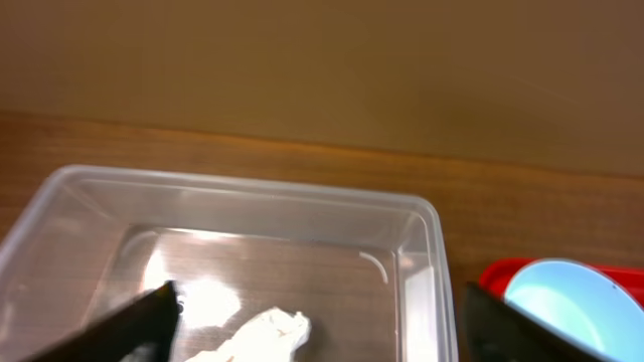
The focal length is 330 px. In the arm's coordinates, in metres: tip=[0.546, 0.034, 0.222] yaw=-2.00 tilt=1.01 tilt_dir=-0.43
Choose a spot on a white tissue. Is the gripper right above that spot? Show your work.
White tissue: pixel (267, 340)
Where the gripper would land: (320, 353)
Gap right in the image ≈ -0.041 m
Gap up in the image ≈ 0.006 m
Image right, in the arm's axes = (cos(yaw), sin(yaw)) = (cos(-2.00), sin(-2.00)) = (-0.416, -0.909)
Image up, in the arm's axes = (-sin(yaw), cos(yaw)) = (0.909, -0.416)
Move = gap right × image right + gap up × image up = -0.041 × (-0.416, -0.909) + 0.006 × (0.909, -0.416) = (0.023, 0.035) m
New position = tip + move = (0.546, 0.034) + (0.023, 0.035) = (0.569, 0.069) m
Length of the move = √(0.023² + 0.035²) = 0.042 m
Lined up (within 0.02 m)? 0.042 ≥ 0.02, so no
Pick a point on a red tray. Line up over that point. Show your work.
Red tray: pixel (497, 276)
Where the gripper would land: (320, 353)
Gap right in the image ≈ 0.173 m
Gap up in the image ≈ 0.068 m
Image right, in the arm's axes = (cos(yaw), sin(yaw)) = (cos(-2.00), sin(-2.00)) = (-0.416, -0.909)
Image up, in the arm's axes = (-sin(yaw), cos(yaw)) = (0.909, -0.416)
Move = gap right × image right + gap up × image up = 0.173 × (-0.416, -0.909) + 0.068 × (0.909, -0.416) = (-0.010, -0.186) m
New position = tip + move = (0.546, 0.034) + (-0.010, -0.186) = (0.536, -0.152) m
Length of the move = √((-0.010)² + (-0.186)²) = 0.186 m
Lined up already (within 0.02 m)? 0.186 ≥ 0.02, so no
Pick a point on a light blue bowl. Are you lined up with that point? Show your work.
Light blue bowl: pixel (565, 295)
Where the gripper would land: (320, 353)
Gap right in the image ≈ 0.230 m
Gap up in the image ≈ 0.049 m
Image right, in the arm's axes = (cos(yaw), sin(yaw)) = (cos(-2.00), sin(-2.00)) = (-0.416, -0.909)
Image up, in the arm's axes = (-sin(yaw), cos(yaw)) = (0.909, -0.416)
Move = gap right × image right + gap up × image up = 0.230 × (-0.416, -0.909) + 0.049 × (0.909, -0.416) = (-0.051, -0.229) m
New position = tip + move = (0.546, 0.034) + (-0.051, -0.229) = (0.495, -0.195) m
Length of the move = √((-0.051)² + (-0.229)²) = 0.235 m
Lined up (within 0.02 m)? 0.235 ≥ 0.02, so no
